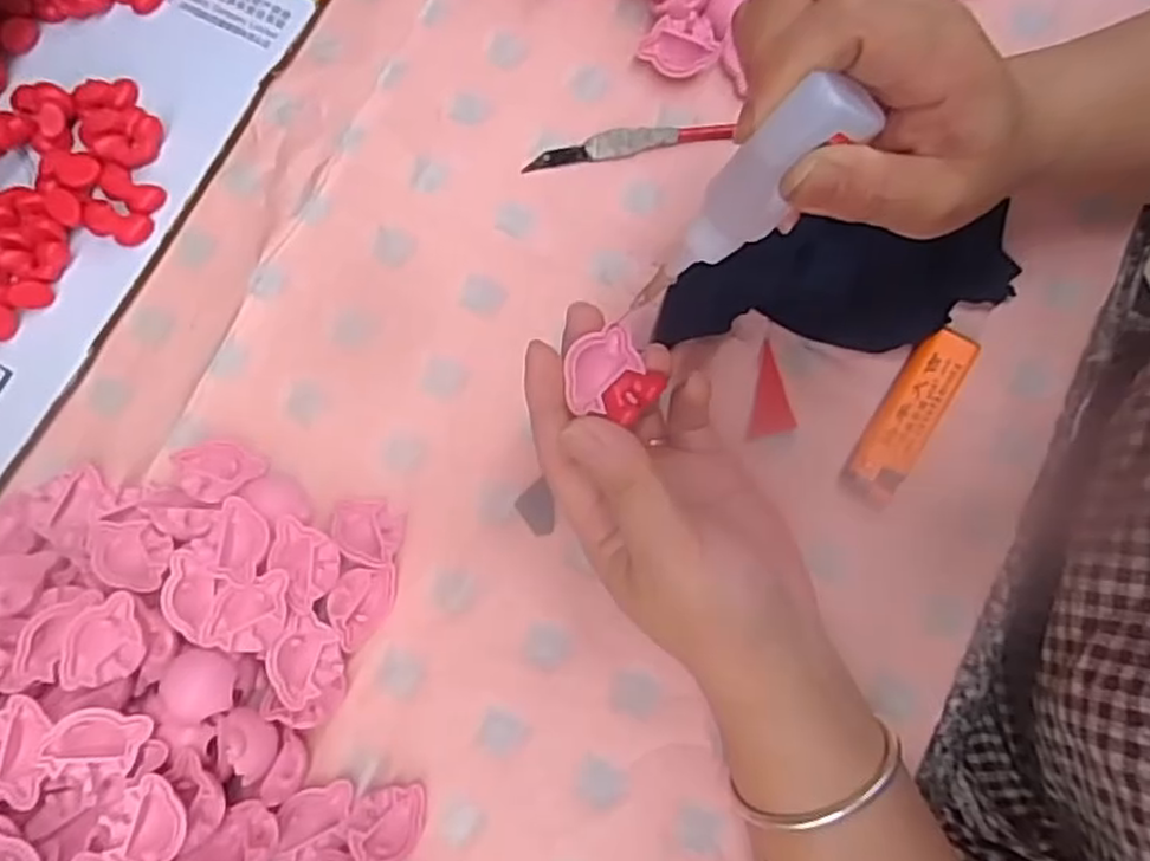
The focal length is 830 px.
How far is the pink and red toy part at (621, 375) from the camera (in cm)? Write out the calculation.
Edges: (619, 322), (619, 425)
True span ≈ 3.5 cm
Span in the image = 425 - 322 = 103 px
Depth = focal length * true span / span in the image = 830 * 3.5 / 103 = 28.2 cm
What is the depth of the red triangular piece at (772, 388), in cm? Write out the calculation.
Edges: (767, 337), (751, 439)
True span ≈ 4.4 cm
Span in the image = sqrt((767 - 751)^2 + (439 - 337)^2) = 103 px
Depth = focal length * true span / span in the image = 830 * 4.4 / 103 = 35.5 cm
